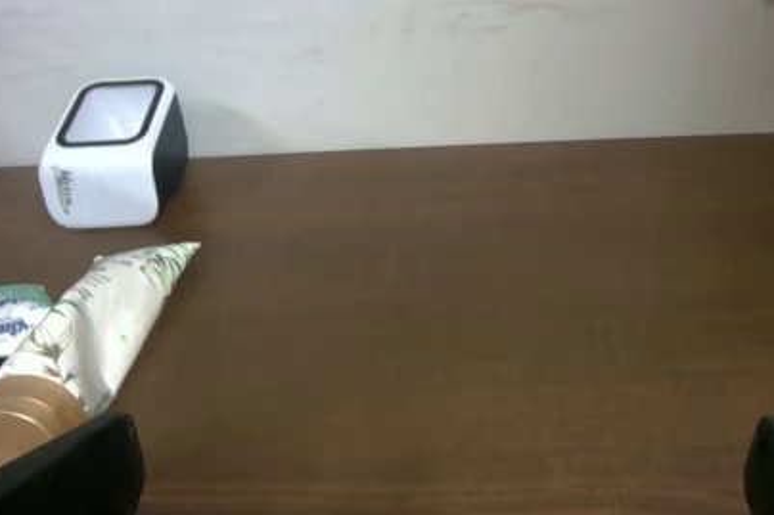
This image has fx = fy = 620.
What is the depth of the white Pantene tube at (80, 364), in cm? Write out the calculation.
Actual size ≈ 5.3 cm
Opposite edges: (36, 325), (114, 393)
Size in pixels = √((114 - 36)² + (393 - 325)²) = 103 px
Depth = focal length · actual size / size in pixels = 620 · 5.3 / 103 = 31.9 cm
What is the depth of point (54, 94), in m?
0.597
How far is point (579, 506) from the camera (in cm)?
27.5
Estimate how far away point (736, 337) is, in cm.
36.9
